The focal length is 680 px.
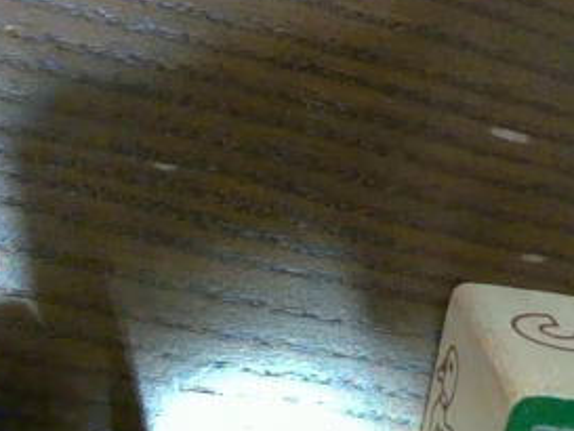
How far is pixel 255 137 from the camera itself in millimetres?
89

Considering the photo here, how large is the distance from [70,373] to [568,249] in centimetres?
7.1

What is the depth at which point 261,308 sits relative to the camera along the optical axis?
0.313ft

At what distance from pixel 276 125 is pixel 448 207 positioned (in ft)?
0.08

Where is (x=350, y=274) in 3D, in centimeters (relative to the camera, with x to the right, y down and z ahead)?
(0.9, 0.8, 9.3)

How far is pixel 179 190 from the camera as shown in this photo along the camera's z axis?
92 millimetres

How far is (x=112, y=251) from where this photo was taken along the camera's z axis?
0.09m

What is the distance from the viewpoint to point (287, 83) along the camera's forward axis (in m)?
0.09

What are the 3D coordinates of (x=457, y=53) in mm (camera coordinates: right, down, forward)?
(22, -21, 85)

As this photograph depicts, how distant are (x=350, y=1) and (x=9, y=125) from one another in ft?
0.14

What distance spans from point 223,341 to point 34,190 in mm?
31

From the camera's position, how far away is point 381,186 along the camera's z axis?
90mm

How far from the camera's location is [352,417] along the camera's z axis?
0.325ft

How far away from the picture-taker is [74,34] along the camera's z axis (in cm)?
8.7

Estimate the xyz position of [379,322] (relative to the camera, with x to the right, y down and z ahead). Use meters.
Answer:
(0.013, 0.015, 0.095)

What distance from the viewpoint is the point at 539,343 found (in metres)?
0.08

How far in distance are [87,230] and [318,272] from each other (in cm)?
3.0

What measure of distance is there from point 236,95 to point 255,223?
17 millimetres
